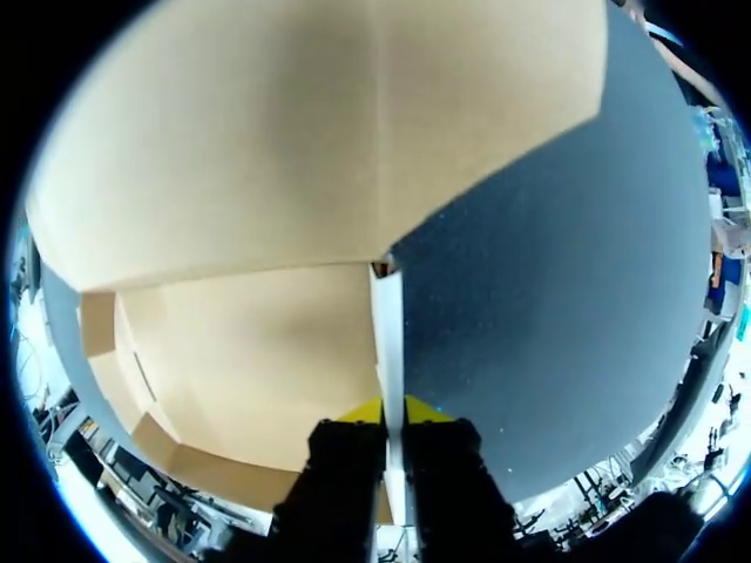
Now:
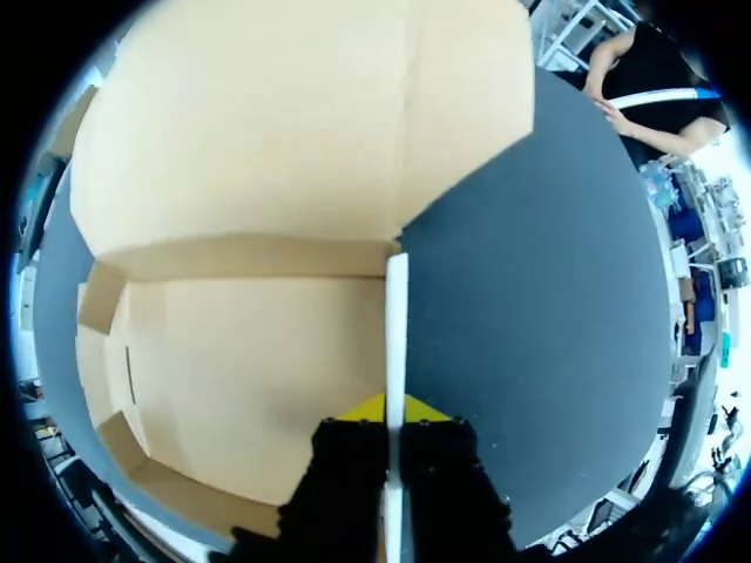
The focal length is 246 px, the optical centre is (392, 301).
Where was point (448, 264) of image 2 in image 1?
[465, 235]
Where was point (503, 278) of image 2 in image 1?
[541, 251]
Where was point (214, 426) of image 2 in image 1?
[226, 427]
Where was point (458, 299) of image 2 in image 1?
[476, 285]
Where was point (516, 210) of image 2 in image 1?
[564, 150]
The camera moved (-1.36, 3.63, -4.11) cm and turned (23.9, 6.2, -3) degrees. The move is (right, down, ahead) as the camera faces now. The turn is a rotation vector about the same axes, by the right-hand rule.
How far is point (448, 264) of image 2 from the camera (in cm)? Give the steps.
Match in image 1: (465, 235)
Lens distortion: small
Corrected for the turn = (465, 235) rotated by (-23.9, -6.2, 3) degrees = (436, 343)
Parallax in y = 343 - 264 = 79 px
Pixels from centre = 343 - 301 = 42 px
Depth = (focal length × move down - pixels from centre × move ahead) / parallax = (246 × 3.63 - 42 × (-4.11)) / 79 = (892.98 - (-172.62)) / 79 = 1065.6 / 79 = 13.5 cm
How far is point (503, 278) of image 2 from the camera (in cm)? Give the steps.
Match in image 1: (541, 251)
Lens distortion: too large to triangulate
Depth ≈ 14.2 cm
